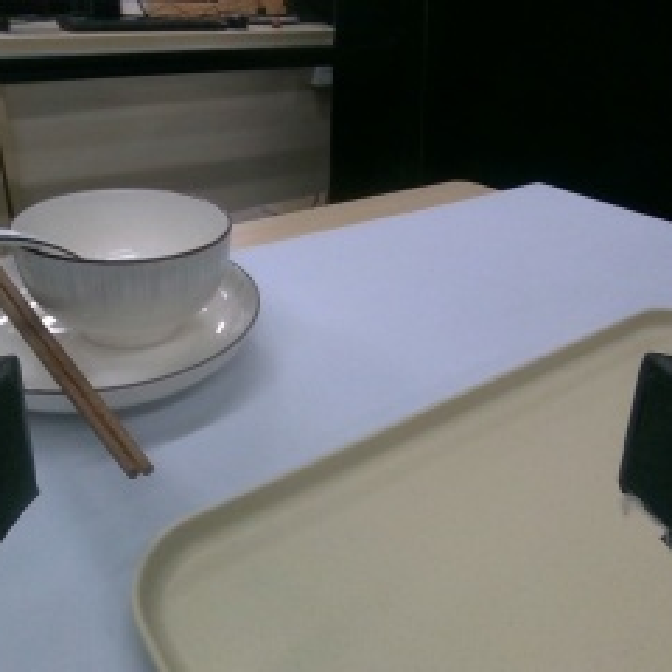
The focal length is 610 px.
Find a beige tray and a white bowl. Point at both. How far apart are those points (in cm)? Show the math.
Beige tray: at (449, 553), depth ≈ 22.3 cm
White bowl: at (149, 236), depth ≈ 36.9 cm
Offset across the image ≈ 19.7 cm
Depth offset = 36.9 − 22.3 = 14.6 cm
Distance = √(offset across the image² + depth offset²) = √(19.7² + 14.6²) = 24.5 cm
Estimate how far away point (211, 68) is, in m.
1.352
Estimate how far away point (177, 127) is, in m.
1.514
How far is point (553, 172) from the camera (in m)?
1.224
